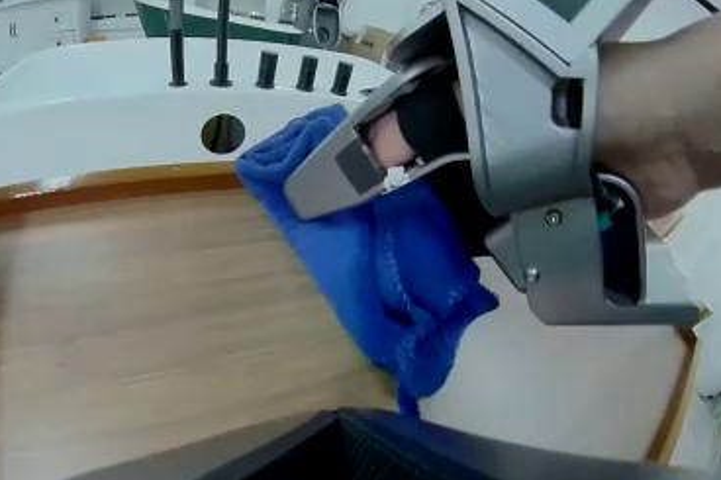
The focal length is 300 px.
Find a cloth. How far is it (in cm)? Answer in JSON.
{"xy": [384, 251], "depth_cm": 13.7}
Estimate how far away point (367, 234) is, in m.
0.141
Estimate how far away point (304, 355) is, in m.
0.131
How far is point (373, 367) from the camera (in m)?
0.136
